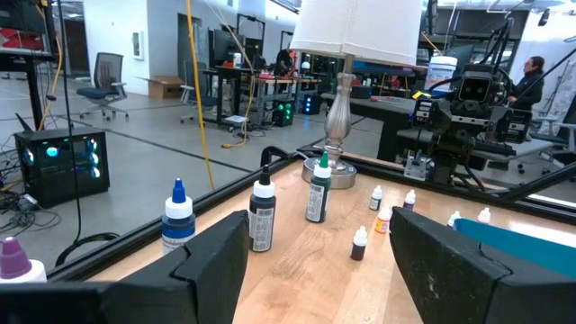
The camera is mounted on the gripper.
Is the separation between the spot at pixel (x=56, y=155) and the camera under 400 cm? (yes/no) Yes.
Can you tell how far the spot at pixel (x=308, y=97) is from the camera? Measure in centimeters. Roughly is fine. 534 cm.
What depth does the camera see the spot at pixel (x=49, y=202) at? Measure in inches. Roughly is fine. 80 in.
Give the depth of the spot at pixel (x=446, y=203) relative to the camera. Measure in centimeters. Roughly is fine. 63 cm.
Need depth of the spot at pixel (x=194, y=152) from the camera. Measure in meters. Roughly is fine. 3.37 m.
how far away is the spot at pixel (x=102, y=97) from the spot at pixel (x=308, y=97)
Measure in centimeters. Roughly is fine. 325 cm.
